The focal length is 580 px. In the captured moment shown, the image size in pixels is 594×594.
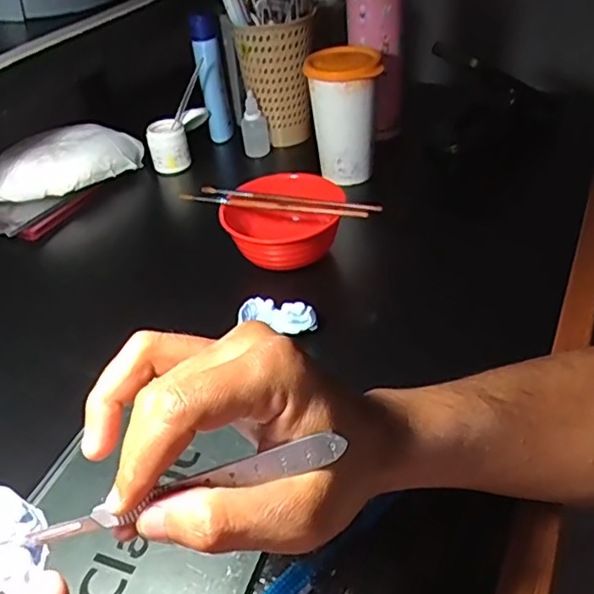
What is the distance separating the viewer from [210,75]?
69.8 centimetres

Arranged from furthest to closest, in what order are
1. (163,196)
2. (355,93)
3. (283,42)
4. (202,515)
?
(163,196), (283,42), (355,93), (202,515)

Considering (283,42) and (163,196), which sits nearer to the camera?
(283,42)

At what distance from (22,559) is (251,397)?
0.360 feet

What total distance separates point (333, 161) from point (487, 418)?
1.290ft

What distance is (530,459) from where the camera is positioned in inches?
11.46

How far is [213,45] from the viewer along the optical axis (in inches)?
27.08

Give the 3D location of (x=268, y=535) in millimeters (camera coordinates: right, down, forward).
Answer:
(-10, 87, 213)

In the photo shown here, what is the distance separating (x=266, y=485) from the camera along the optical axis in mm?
221

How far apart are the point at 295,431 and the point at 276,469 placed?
0.016 metres

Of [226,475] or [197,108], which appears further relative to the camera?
[197,108]

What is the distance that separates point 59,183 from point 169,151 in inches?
4.98

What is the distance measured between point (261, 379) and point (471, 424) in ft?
0.383

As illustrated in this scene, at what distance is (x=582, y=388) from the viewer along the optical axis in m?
0.307

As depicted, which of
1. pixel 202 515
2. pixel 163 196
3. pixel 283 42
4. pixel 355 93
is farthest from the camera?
pixel 163 196

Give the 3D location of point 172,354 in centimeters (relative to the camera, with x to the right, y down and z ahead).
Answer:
(-5.4, 2.5, 25.3)

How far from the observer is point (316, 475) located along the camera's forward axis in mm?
226

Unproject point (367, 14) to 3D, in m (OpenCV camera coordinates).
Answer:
(0.074, -0.297, 0.614)

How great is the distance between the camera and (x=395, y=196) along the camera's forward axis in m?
0.722

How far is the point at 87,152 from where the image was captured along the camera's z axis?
65.0cm

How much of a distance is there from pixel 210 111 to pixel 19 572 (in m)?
0.602

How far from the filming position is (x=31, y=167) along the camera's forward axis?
625 mm

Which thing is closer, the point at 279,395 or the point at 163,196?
the point at 279,395
